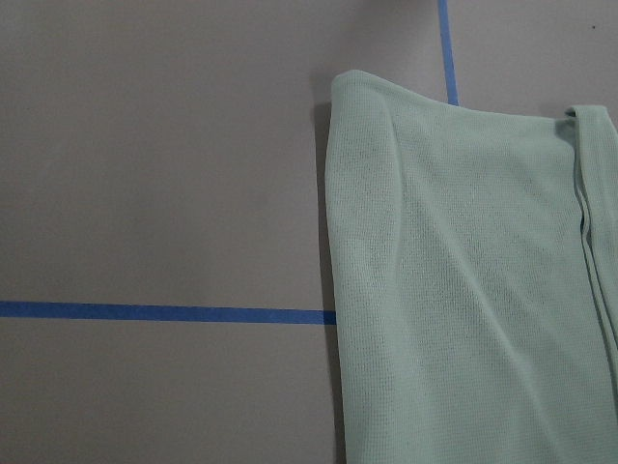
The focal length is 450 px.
Quick one: depth of the surface at [548, 202] in mm? Around 400 mm.
The surface at [67, 385] — depth in mm? About 274 mm.
What's the depth to the surface at [312, 396] in mm? I'd say 305 mm.
